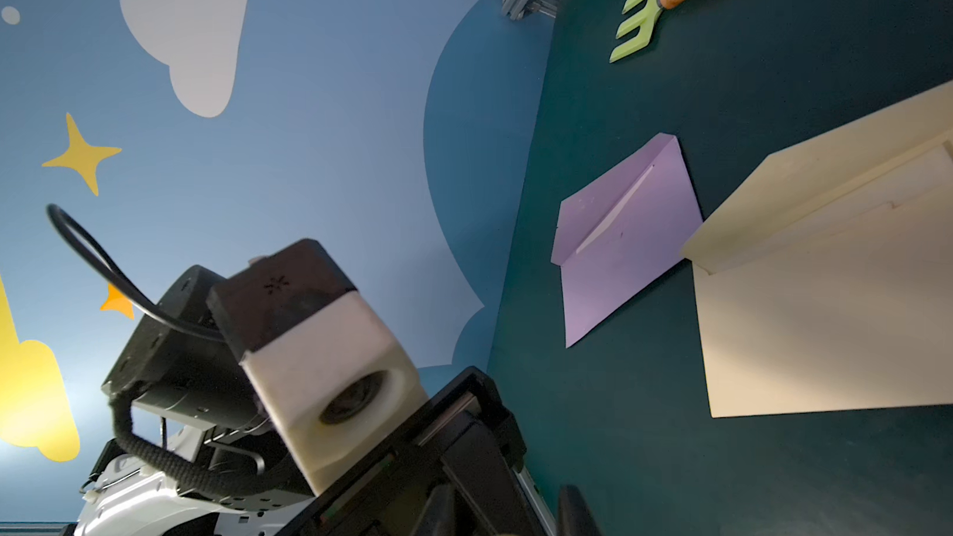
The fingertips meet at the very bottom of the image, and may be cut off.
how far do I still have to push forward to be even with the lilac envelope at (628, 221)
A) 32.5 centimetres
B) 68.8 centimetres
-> A
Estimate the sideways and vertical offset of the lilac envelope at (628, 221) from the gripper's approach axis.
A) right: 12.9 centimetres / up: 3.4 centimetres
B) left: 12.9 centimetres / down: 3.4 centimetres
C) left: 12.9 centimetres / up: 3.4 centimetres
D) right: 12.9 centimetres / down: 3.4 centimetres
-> D
